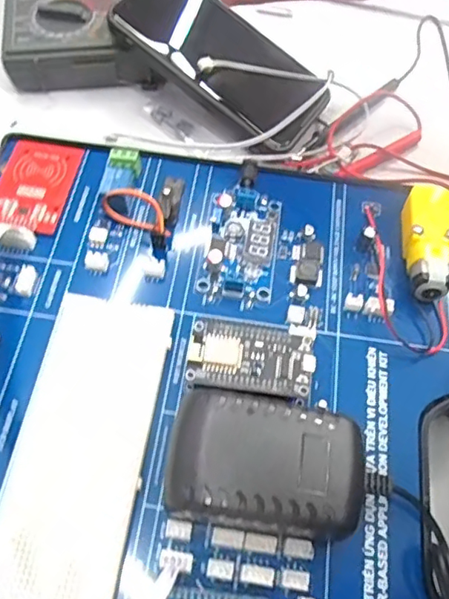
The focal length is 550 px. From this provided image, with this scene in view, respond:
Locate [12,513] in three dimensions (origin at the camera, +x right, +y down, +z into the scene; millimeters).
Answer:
(-87, 87, 223)

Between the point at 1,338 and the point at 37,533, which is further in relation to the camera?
the point at 1,338

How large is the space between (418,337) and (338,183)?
0.103 m

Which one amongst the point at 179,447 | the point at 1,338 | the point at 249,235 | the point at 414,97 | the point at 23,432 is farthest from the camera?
the point at 414,97

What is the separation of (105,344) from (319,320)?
108 mm

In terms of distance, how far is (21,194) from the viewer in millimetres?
306

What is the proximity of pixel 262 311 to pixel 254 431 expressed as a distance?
8.1 cm

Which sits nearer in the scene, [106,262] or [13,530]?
[13,530]

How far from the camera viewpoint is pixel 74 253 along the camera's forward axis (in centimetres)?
29.3

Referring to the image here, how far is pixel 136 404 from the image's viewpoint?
259mm

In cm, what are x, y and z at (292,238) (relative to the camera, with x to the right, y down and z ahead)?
(3.8, -3.4, 30.6)

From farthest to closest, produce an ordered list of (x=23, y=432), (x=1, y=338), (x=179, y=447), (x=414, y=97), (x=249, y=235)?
(x=414, y=97)
(x=249, y=235)
(x=1, y=338)
(x=23, y=432)
(x=179, y=447)

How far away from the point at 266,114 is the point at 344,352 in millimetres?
194

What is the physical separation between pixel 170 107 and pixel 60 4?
106 millimetres

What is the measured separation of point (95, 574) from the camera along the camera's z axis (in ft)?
0.729

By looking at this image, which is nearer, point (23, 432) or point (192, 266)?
point (23, 432)

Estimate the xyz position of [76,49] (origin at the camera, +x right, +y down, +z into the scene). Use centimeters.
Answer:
(-10.1, -17.0, 37.6)

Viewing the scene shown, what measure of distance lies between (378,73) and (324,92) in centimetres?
6.2

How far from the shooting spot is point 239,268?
0.964ft

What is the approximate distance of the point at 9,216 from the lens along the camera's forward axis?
0.298m

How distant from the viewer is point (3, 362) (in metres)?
0.262

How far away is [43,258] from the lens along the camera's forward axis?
0.292 metres

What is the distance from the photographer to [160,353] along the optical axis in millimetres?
268
